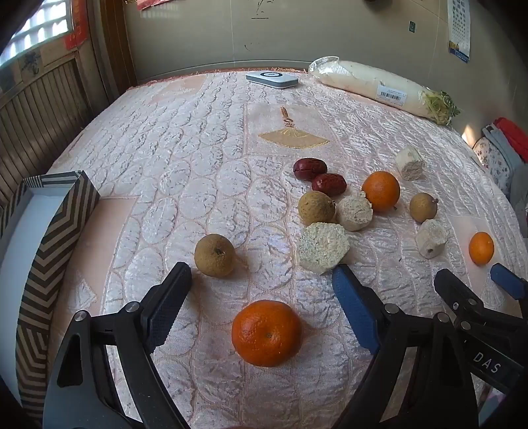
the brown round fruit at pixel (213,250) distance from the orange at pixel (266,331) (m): 0.050
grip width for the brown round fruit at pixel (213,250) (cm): 2.2
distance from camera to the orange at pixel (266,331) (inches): 3.0
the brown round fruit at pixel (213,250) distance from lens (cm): 10.5
